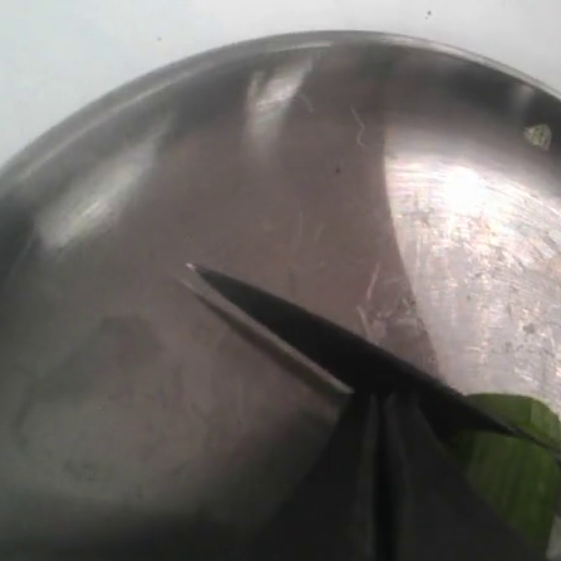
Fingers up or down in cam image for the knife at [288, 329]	up
